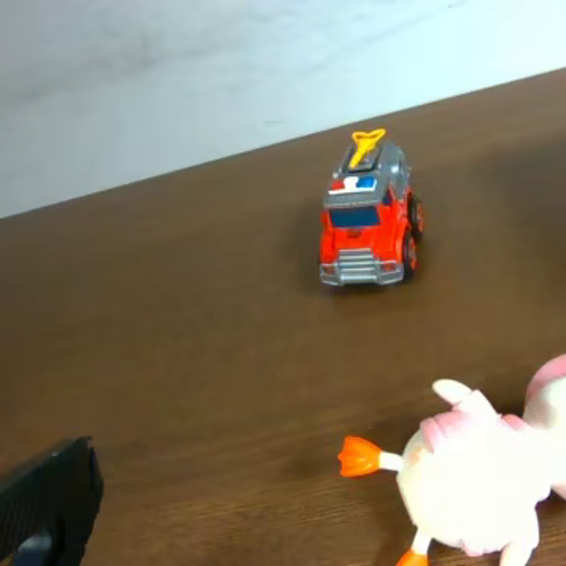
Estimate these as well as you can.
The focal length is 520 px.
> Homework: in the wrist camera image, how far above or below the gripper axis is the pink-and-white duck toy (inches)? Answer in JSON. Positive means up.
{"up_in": -2.9}
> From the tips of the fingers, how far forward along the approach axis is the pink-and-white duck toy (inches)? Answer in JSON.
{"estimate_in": 2.8}
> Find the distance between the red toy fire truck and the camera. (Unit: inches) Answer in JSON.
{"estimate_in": 12.7}
